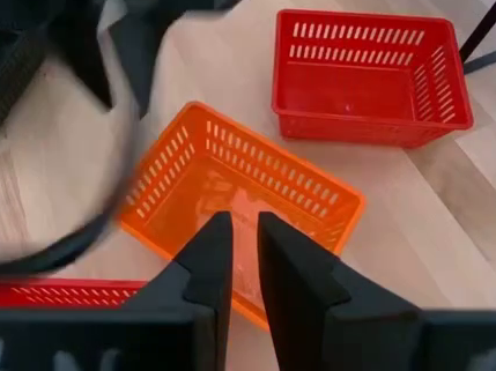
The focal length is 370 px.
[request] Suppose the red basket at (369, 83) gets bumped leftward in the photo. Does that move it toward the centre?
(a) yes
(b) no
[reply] a
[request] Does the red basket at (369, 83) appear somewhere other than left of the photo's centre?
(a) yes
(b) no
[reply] a
